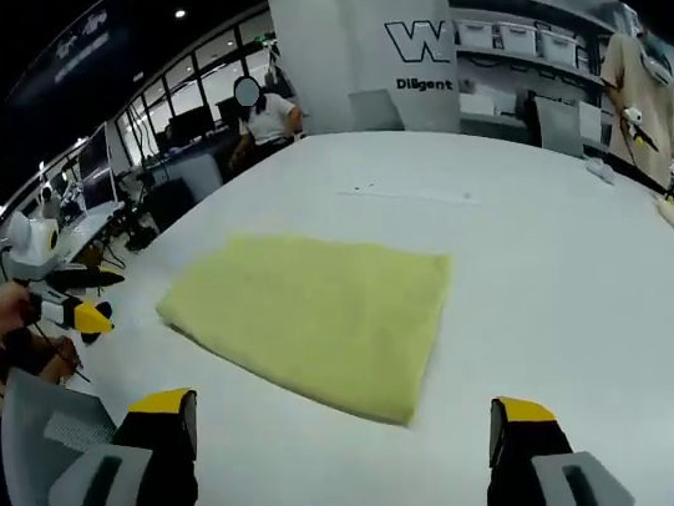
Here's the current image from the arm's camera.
**I need to know which of point <465, 251> and point <239, 185> is farther from the camera.**
Point <239, 185>.

**I need to know which of point <322, 213> and point <496, 333> is farther from the camera.**
Point <322, 213>.

**I need to know which of point <209, 185> and point <151, 125> is farther from the camera.**
Point <151, 125>.

